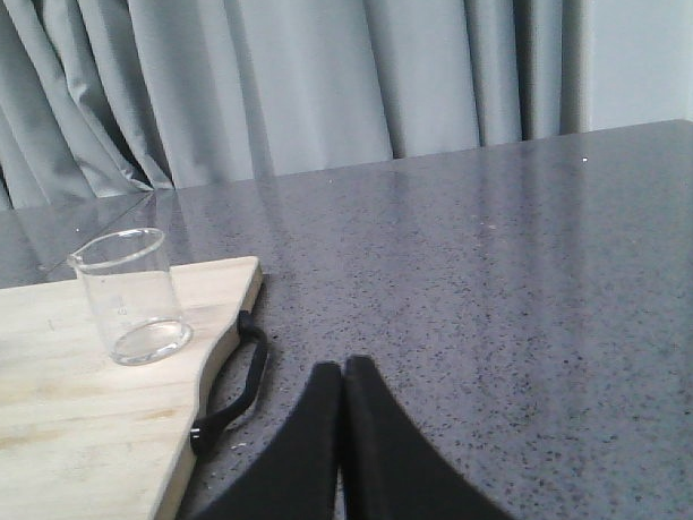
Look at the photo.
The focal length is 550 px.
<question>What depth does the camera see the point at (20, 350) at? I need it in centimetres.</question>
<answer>Around 33.2 centimetres.</answer>
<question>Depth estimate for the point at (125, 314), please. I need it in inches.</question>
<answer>Around 11.6 inches.</answer>
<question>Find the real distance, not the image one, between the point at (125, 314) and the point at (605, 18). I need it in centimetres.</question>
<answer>Around 61.4 centimetres.</answer>
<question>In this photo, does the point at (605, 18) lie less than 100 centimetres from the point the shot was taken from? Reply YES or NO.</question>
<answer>YES.</answer>
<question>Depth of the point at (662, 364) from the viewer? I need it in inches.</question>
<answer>Around 10.2 inches.</answer>
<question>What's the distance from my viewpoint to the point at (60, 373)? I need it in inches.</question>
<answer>Around 11.9 inches.</answer>
